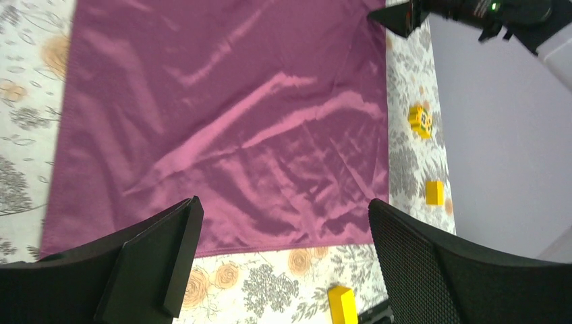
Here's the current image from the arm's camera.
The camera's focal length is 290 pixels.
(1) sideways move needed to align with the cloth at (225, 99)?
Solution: I'd say 2.8 inches left.
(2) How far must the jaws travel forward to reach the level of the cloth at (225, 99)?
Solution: The cloth at (225, 99) is 7.7 inches ahead.
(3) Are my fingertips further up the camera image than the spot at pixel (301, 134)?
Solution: No.
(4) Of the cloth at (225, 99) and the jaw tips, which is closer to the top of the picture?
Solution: The cloth at (225, 99) is closer to the top edge than the jaw tips.
